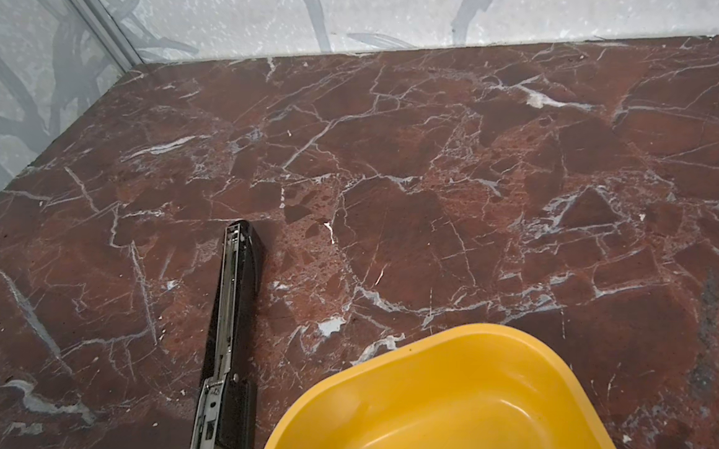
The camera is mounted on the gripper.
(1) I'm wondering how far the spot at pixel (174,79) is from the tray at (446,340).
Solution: That's roughly 63 cm.
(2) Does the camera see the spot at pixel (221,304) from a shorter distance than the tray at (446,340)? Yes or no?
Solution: no
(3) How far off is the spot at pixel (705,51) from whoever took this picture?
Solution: Close to 38 cm.
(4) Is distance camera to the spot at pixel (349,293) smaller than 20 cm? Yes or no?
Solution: no
